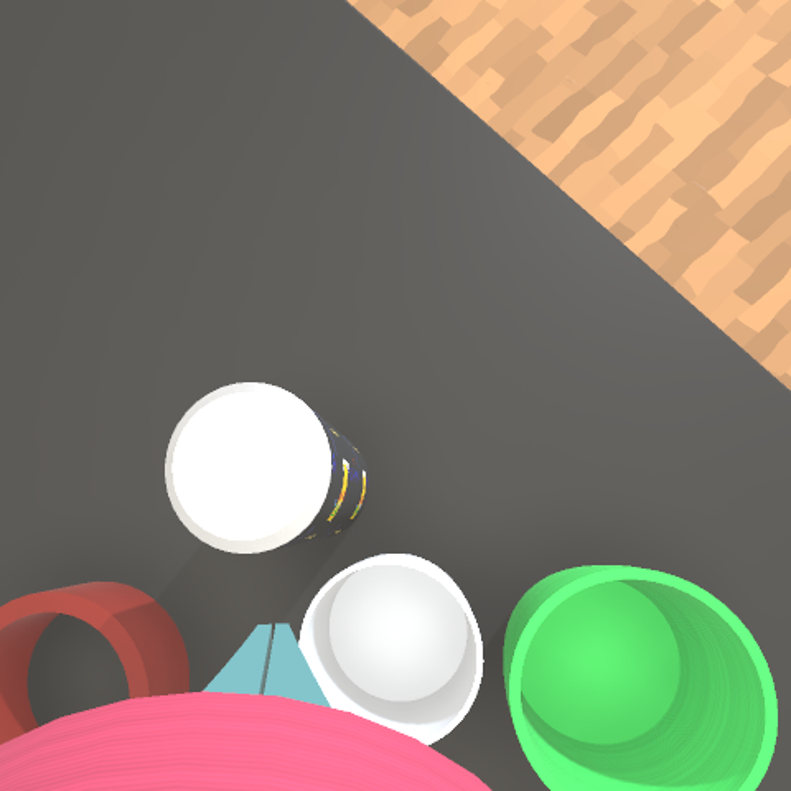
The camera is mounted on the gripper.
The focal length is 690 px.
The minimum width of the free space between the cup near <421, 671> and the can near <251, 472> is 1.6 cm.
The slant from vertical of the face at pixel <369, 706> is 2°.
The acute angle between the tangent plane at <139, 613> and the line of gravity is 0°.
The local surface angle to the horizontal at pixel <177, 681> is 90°.
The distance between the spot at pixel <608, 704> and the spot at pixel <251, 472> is 20.4 cm.
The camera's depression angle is 80°.
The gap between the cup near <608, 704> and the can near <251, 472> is 7.7 cm.
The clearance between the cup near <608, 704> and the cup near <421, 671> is 0.9 cm.
